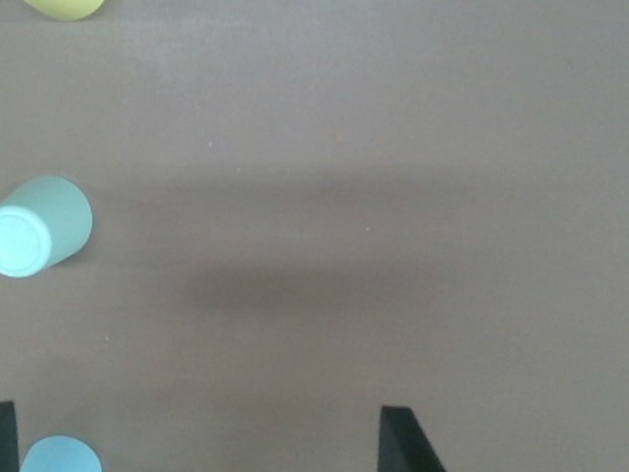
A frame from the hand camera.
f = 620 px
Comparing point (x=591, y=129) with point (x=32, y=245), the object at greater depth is point (x=591, y=129).
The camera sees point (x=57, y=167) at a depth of 510 mm.
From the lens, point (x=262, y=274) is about 549 mm away.
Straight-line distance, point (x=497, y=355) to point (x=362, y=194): 195 mm.
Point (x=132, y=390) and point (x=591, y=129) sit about 466 mm from each other.
